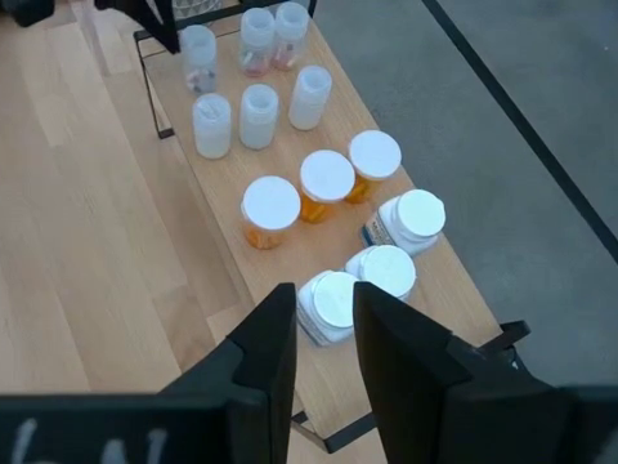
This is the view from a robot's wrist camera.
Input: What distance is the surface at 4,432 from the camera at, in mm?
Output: Approximately 34 mm
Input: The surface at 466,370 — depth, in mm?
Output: Approximately 64 mm
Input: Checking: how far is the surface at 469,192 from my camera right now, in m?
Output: Approximately 1.565 m
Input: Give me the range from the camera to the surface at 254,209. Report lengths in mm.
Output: Approximately 321 mm
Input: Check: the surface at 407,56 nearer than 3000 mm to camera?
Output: Yes
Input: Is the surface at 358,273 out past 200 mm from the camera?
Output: Yes
